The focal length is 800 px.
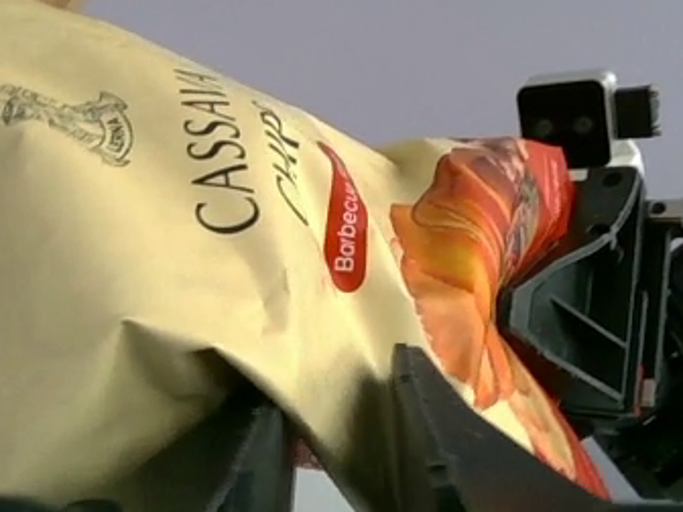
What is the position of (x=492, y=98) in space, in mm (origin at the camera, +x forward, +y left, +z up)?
(796, -153, 158)

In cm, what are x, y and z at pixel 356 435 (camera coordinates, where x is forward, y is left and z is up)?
(12.0, -0.2, -2.7)

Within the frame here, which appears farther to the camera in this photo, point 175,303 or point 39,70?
point 39,70

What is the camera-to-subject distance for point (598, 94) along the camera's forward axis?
349 millimetres

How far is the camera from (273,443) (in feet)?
0.35

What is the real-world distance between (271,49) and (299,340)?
2.516ft

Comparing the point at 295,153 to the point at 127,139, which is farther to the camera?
the point at 295,153

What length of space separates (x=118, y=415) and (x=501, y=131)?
738mm

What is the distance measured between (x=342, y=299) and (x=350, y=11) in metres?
0.73

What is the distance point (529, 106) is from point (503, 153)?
133mm

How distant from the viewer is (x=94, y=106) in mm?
123

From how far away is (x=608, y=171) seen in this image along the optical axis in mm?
327

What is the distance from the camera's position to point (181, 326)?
0.10m

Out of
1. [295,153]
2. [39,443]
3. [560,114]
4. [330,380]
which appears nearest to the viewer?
[39,443]

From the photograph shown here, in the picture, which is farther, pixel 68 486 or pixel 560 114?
pixel 560 114

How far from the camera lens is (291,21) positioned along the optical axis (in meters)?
0.83

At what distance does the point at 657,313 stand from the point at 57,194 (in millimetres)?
266

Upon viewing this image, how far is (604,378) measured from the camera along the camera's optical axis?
290 mm

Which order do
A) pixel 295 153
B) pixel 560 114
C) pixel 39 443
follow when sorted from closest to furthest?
pixel 39 443
pixel 295 153
pixel 560 114

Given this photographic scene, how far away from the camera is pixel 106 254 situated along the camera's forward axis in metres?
0.10

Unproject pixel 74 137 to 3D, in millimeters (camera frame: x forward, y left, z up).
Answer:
(116, 39, 17)

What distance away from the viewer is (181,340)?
10.1cm

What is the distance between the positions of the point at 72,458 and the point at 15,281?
2.5 cm
